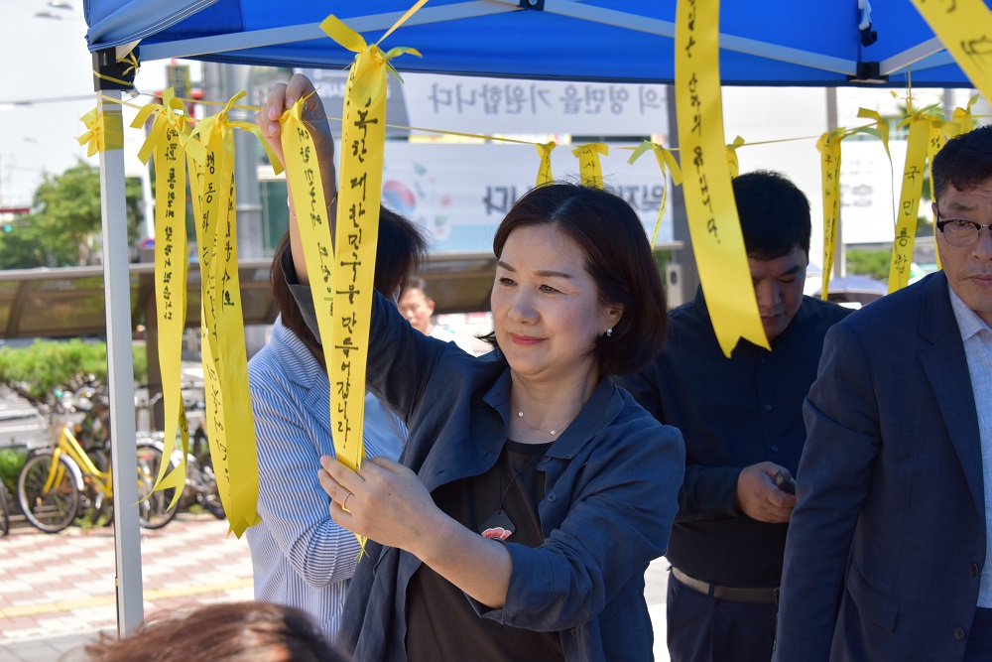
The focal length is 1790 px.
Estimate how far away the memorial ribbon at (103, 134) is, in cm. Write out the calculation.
Opposite edges: (98, 106), (98, 152)
Actual size ~ 7.0 cm
Size in pixels = 152 - 106 = 46 px
Depth = focal length * actual size / size in pixels = 1790 * 7.0 / 46 = 272.4 cm
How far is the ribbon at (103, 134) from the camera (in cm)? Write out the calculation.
Opposite edges: (97, 106), (97, 153)
Actual size ~ 7.0 cm
Size in pixels = 153 - 106 = 47 px
Depth = focal length * actual size / size in pixels = 1790 * 7.0 / 47 = 266.6 cm
